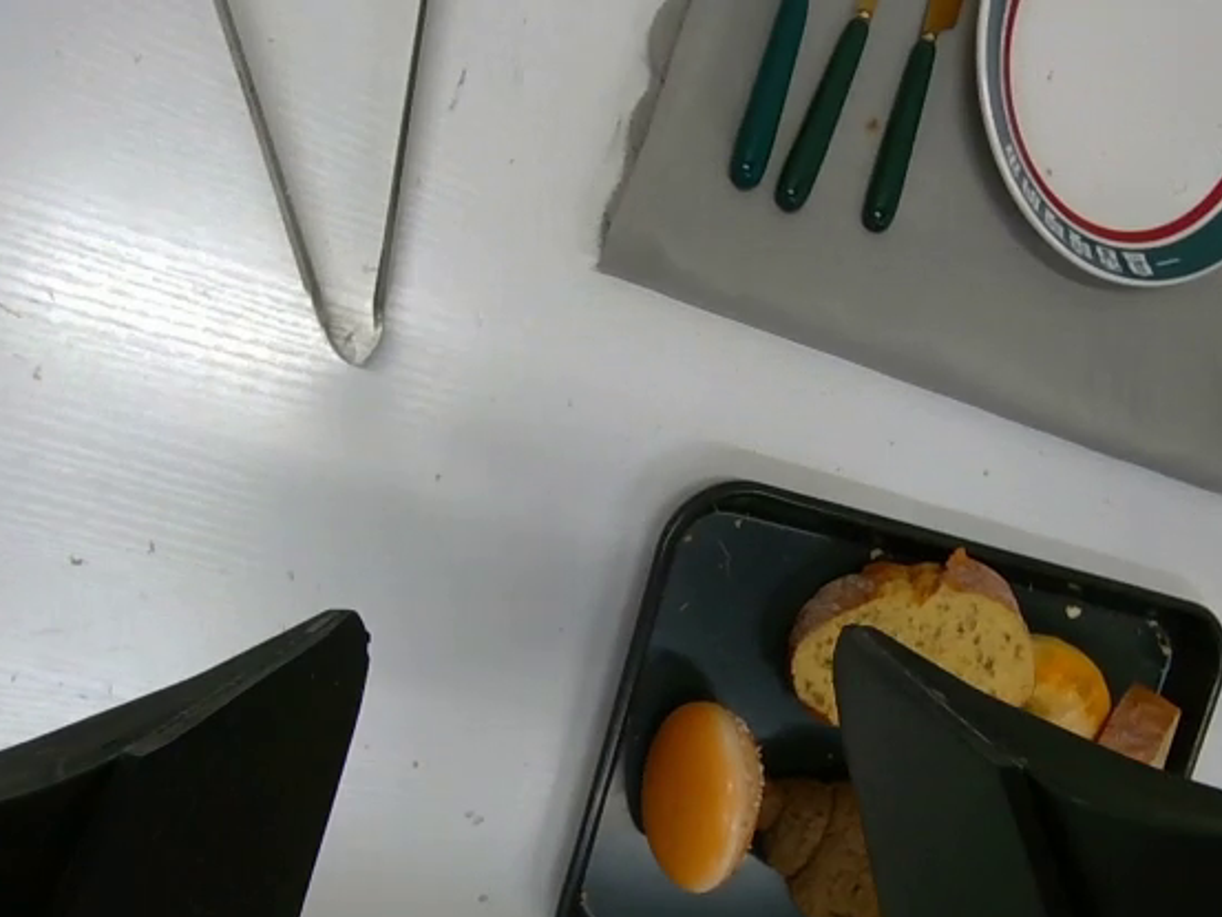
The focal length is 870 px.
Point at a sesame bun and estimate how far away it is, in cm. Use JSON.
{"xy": [701, 796], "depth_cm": 36.1}
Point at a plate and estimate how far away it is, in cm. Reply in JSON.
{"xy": [1152, 122], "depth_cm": 40.8}
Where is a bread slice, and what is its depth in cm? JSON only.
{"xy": [1143, 723], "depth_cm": 42.9}
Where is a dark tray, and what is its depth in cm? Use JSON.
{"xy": [745, 551], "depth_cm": 39.6}
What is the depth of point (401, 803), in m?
0.369
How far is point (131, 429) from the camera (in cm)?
31.4
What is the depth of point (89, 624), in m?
0.321
